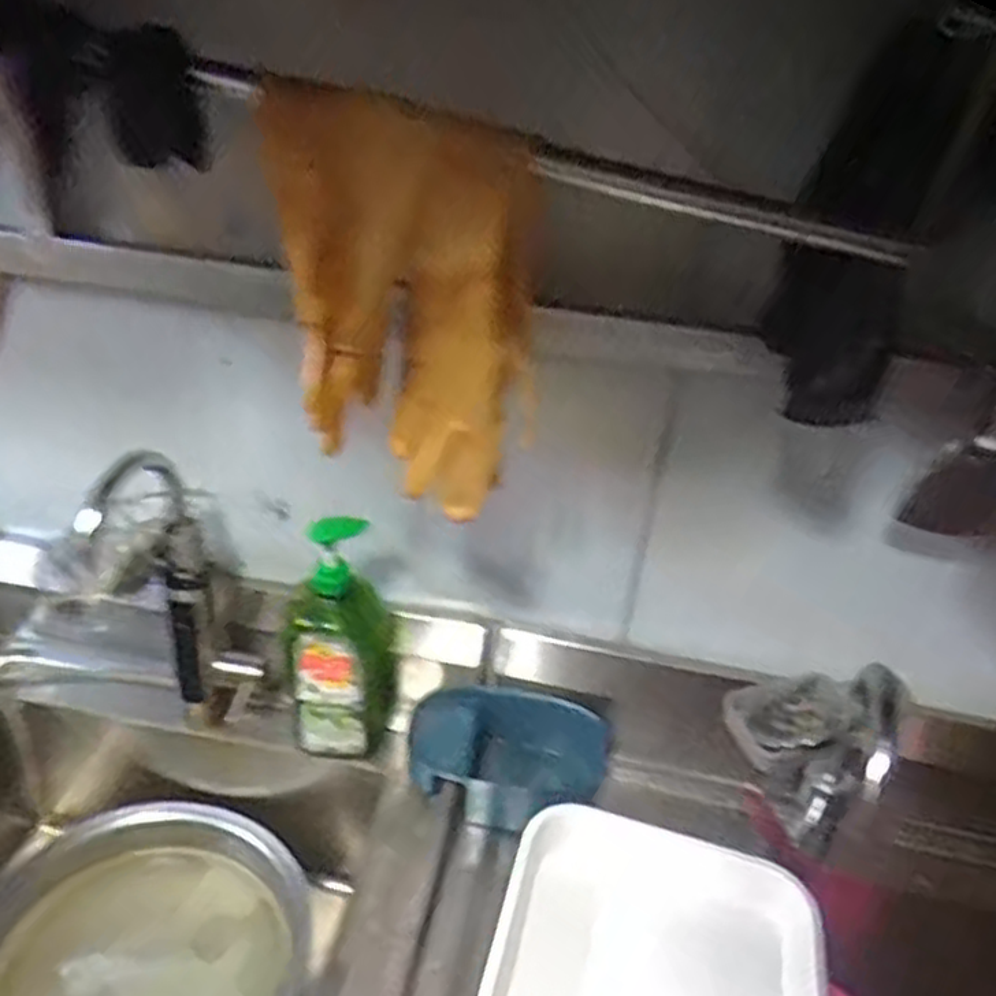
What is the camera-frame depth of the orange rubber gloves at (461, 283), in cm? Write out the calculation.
Edge pixels: (420, 107), (411, 498)
True span across the line of sight ≈ 27.2 cm
Apparent span = √((420 − 411)² + (498 − 107)²) = 391 px
Focal length ≈ 900 px
Depth = focal length × true span / apparent span = 900 × 27.2 / 391 = 62.6 cm
